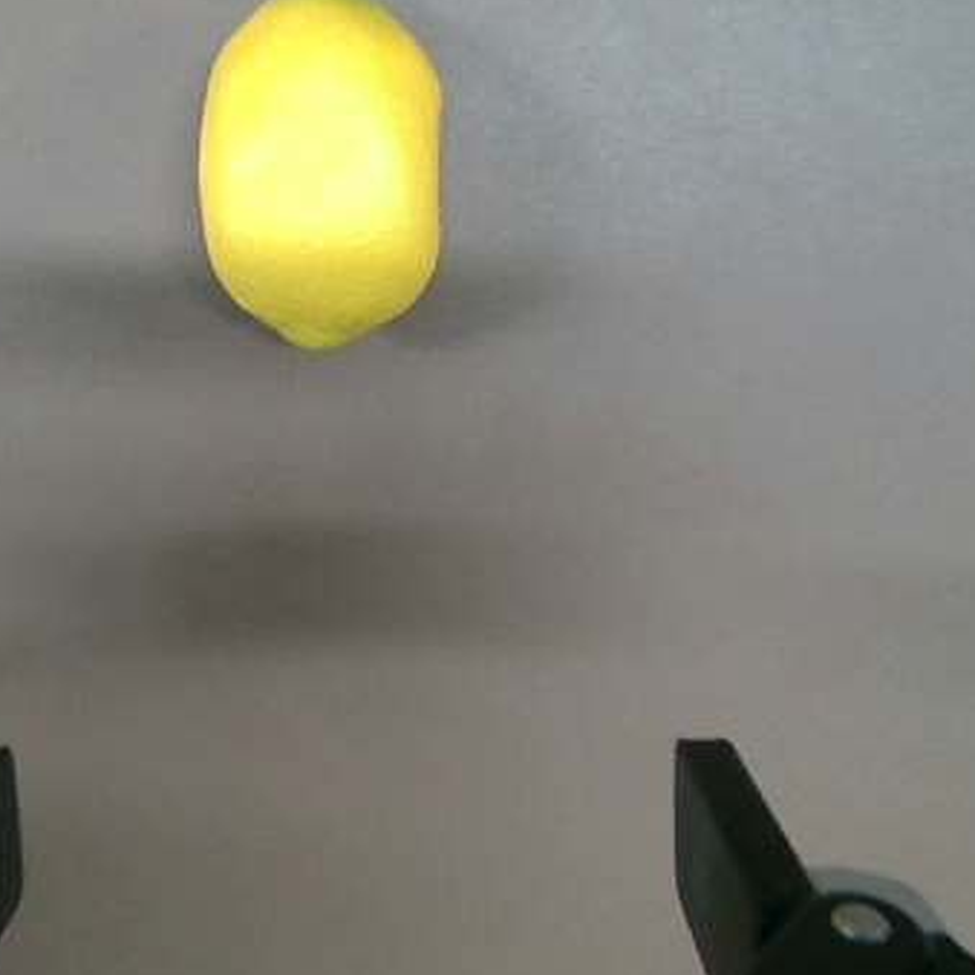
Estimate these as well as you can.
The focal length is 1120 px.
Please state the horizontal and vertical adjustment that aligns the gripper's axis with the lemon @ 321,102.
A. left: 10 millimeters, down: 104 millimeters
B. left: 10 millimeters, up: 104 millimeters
B.
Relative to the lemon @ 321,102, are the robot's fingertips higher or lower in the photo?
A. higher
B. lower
B.
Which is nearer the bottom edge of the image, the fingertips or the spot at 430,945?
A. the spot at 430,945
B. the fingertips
A.
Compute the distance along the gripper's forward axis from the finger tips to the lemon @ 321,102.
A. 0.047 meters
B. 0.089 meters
B.
